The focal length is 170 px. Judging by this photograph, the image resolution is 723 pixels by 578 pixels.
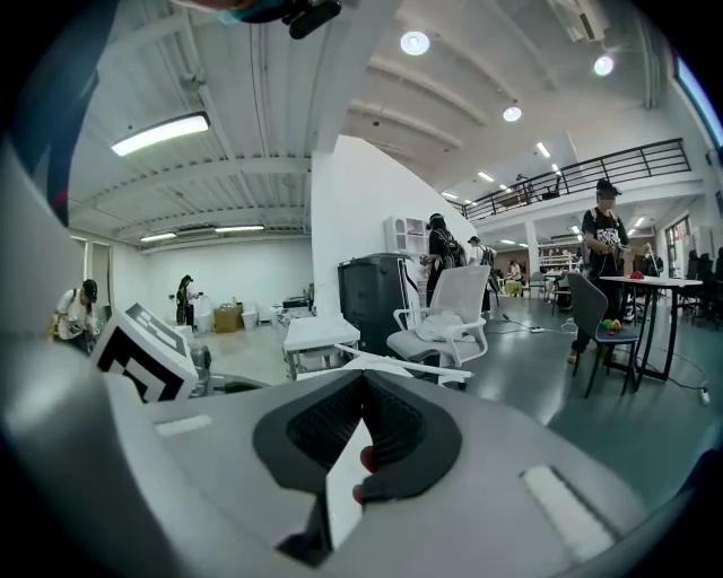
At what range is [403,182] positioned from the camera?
3.00m

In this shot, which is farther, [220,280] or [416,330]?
[220,280]

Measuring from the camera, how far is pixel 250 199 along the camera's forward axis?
8.857 feet

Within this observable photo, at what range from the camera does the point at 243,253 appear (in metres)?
4.24

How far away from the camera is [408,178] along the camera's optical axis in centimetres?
304.1

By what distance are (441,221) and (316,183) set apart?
4.947 ft

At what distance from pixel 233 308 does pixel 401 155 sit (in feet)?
24.72

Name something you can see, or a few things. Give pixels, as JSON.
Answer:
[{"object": "blade", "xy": [407, 368]}]

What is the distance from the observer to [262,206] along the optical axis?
3148 millimetres

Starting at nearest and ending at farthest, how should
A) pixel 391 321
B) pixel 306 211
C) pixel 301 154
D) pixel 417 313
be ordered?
pixel 391 321
pixel 417 313
pixel 301 154
pixel 306 211

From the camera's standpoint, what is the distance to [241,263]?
4.23 m

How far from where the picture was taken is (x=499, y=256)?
19.149 ft

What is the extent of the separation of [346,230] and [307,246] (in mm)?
2727

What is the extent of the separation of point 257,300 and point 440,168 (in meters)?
8.13

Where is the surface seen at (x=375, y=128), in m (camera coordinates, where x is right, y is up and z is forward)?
(0.353, 4.950, 4.216)

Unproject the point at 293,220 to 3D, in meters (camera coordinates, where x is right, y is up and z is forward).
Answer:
(-1.849, 1.693, 4.091)

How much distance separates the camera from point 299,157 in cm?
192.1
